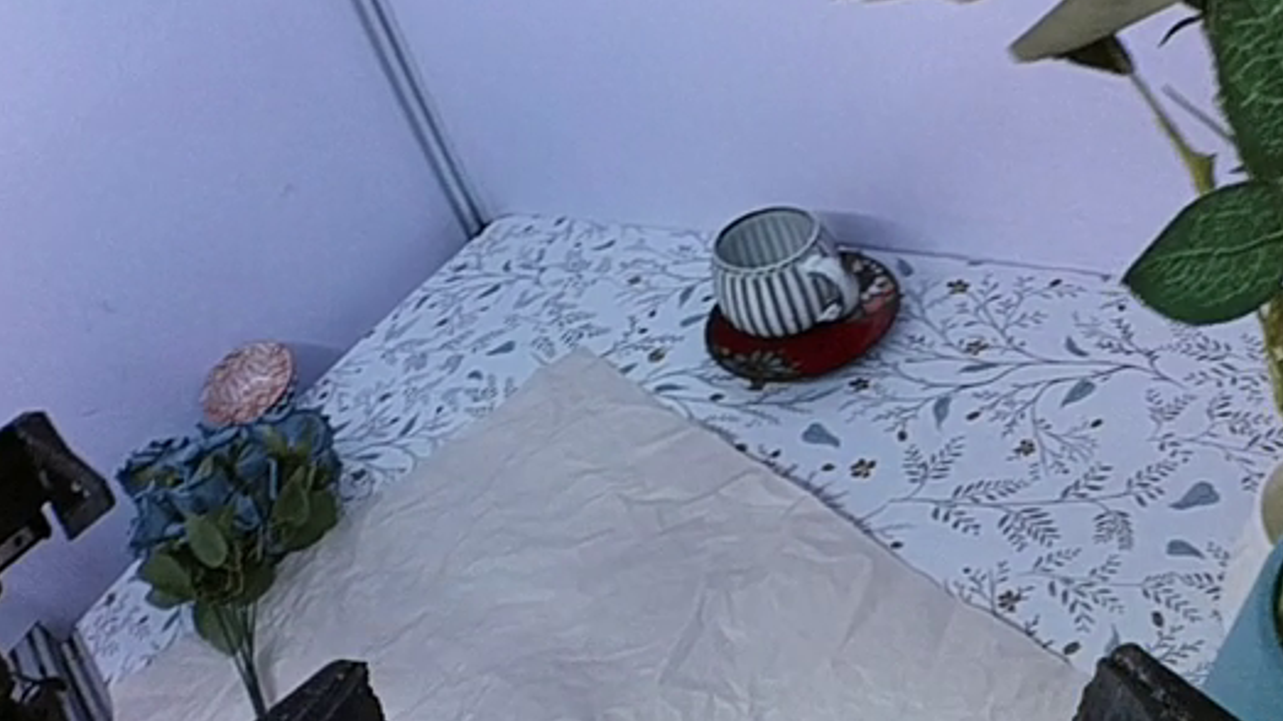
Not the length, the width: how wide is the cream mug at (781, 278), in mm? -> roughly 98 mm
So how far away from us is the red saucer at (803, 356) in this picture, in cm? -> Roughly 62.5 cm.
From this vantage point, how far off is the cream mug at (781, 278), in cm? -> The depth is 60.9 cm.
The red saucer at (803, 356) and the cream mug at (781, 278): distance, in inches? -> Around 2.5 in.
